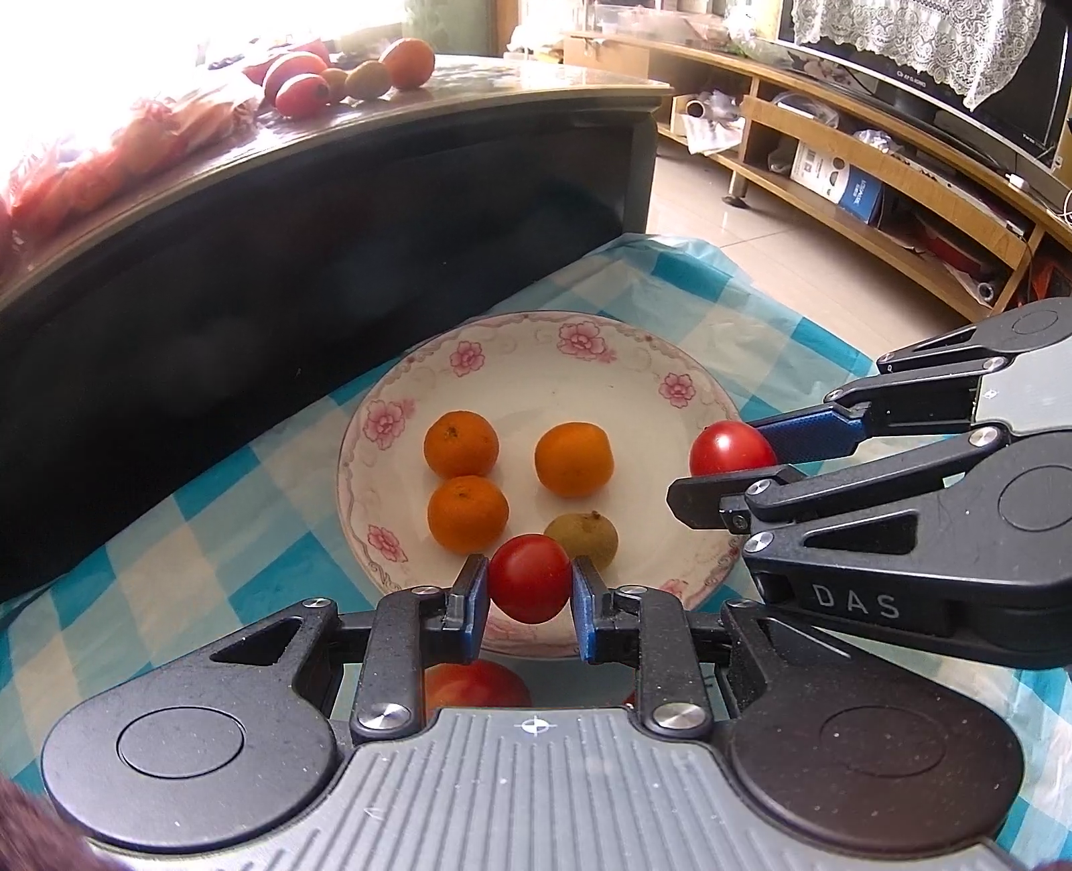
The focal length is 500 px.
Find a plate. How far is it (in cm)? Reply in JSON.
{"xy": [526, 370], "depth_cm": 26.1}
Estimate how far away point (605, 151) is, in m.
0.29
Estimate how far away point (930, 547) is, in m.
0.06
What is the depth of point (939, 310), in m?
0.84
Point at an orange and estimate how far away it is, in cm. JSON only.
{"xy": [575, 461], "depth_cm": 20.4}
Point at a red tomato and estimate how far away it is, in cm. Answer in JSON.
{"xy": [530, 575], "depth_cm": 13.5}
